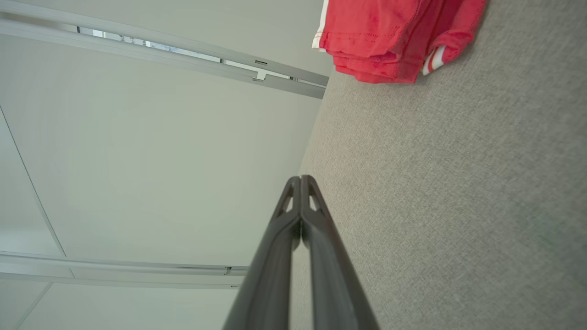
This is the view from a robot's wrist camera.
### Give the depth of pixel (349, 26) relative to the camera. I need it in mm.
208 mm

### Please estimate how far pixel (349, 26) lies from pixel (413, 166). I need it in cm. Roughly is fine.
14 cm

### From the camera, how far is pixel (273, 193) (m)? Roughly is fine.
0.95 m

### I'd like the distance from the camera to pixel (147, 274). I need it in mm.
1099 mm

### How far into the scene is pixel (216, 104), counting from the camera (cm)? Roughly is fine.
71 cm

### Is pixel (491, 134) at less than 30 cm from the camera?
yes

